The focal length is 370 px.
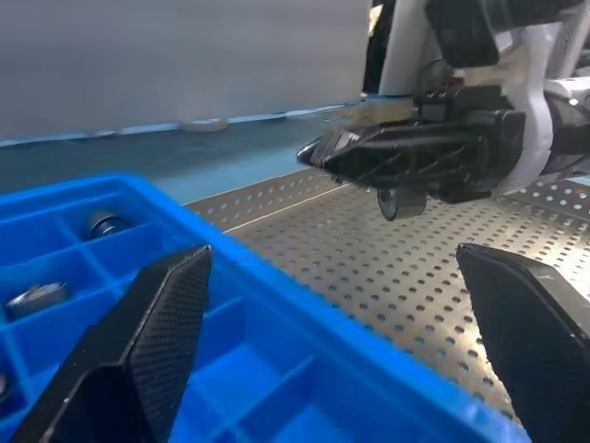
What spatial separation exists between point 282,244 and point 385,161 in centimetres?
18.8

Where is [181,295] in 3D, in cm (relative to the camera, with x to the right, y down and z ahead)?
(-2.6, 1.6, 8.1)

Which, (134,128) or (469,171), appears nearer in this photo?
(469,171)

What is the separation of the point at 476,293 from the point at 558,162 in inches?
5.44

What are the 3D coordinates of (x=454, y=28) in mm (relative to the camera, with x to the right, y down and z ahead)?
(81, -100, 180)

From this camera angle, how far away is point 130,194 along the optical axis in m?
0.290

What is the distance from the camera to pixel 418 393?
13.4 centimetres

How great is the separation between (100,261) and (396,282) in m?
0.221

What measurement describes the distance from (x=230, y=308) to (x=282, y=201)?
209 millimetres

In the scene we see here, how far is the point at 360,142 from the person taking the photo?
0.501 ft

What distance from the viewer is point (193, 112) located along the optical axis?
63.6 cm

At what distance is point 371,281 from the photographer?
0.953 ft

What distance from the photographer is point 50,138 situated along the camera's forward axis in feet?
1.705

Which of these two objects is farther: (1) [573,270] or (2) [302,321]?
(1) [573,270]

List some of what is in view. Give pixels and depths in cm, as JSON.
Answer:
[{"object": "roller", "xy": [403, 200], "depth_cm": 20.7}]

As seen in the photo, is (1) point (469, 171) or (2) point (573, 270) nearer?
(1) point (469, 171)

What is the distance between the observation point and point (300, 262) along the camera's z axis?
306 mm

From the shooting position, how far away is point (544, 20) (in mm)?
161
